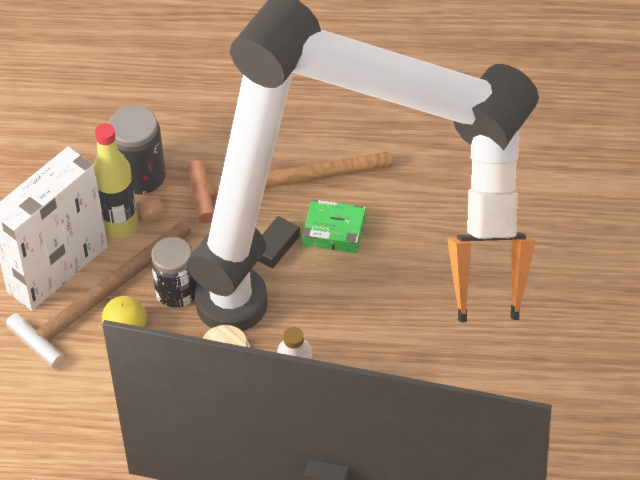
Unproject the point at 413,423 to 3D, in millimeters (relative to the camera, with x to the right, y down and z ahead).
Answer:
(121, 238, 3189)

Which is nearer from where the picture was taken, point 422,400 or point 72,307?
point 422,400

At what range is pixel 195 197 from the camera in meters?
3.94

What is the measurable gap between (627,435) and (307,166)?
697mm

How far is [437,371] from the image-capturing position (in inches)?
147.23

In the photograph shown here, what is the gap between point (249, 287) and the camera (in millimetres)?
3776

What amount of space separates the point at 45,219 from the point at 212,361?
0.62 meters

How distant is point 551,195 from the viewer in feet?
12.92

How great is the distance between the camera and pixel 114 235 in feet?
12.83

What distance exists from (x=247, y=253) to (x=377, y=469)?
51.7cm

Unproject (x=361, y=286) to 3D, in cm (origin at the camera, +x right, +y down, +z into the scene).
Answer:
(6.5, 7.3, 384.2)

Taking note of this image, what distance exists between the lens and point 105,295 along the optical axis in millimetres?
3830

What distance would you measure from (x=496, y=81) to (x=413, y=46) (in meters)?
0.78

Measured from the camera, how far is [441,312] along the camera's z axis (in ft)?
12.49

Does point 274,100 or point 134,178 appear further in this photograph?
point 134,178

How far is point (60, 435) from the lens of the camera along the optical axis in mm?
3693

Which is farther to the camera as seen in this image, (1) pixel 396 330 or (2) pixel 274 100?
(1) pixel 396 330
